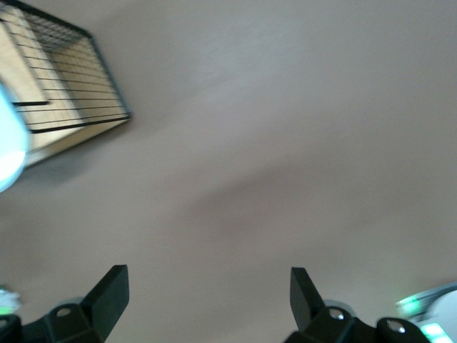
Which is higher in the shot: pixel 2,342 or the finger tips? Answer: the finger tips
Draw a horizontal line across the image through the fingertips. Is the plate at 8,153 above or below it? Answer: above
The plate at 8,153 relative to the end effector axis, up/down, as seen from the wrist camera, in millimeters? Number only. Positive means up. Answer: 62
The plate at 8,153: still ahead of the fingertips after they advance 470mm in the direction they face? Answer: no
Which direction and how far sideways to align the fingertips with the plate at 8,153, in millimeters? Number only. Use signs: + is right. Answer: -284
